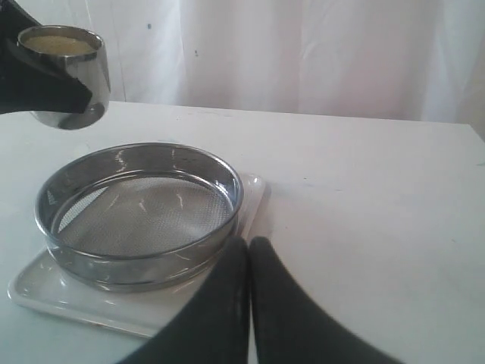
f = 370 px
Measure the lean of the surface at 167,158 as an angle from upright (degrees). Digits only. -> 4
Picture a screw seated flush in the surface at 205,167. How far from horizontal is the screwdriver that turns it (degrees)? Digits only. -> 6
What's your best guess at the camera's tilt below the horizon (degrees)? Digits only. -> 32
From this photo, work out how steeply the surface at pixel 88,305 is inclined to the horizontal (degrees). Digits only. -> 4
